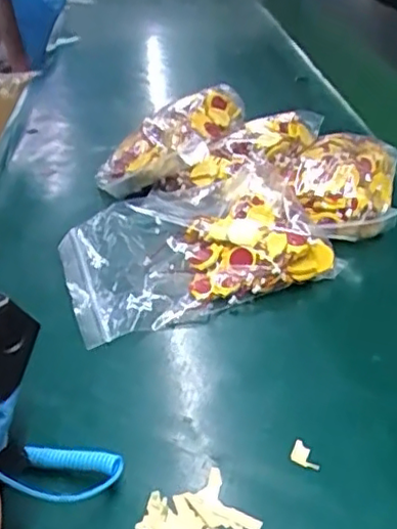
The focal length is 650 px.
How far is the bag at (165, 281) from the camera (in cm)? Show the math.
Edges: (72, 310), (330, 245)
Real size ~ 17.6 cm
Apparent size = sqrt((330 - 72)**2 + (310 - 245)**2) = 266 px
Distance = focal length * real size / apparent size = 650 * 17.6 / 266 = 43.0 cm
